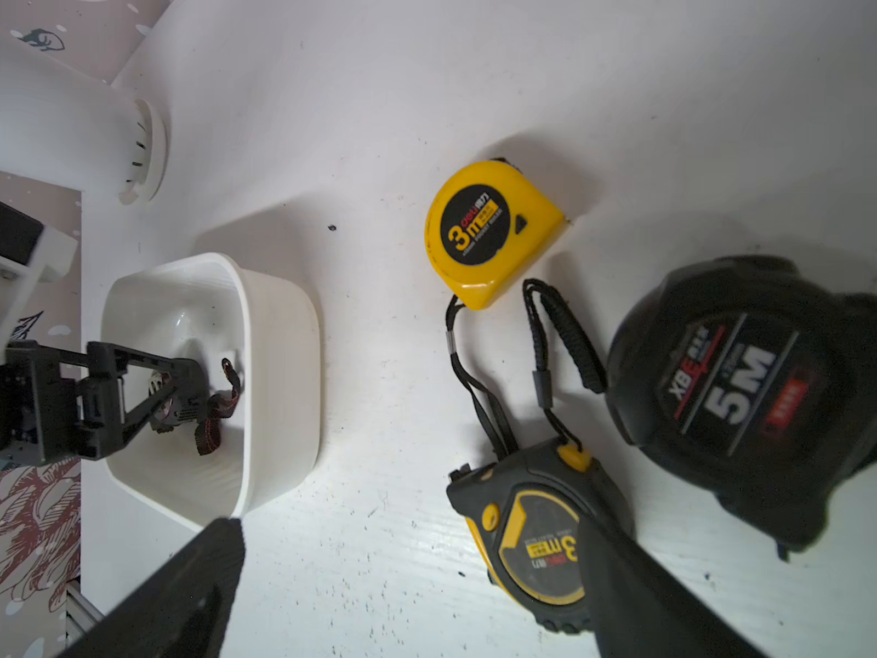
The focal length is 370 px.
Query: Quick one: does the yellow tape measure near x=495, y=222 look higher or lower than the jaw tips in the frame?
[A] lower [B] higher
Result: [B] higher
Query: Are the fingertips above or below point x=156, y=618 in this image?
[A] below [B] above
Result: [B] above
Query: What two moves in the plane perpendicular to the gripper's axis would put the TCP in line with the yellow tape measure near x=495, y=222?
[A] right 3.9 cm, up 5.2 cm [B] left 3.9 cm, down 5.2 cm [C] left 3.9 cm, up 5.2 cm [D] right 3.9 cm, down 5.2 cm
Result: [A] right 3.9 cm, up 5.2 cm
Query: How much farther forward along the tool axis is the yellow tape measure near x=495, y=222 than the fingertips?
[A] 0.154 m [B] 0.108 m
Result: [B] 0.108 m
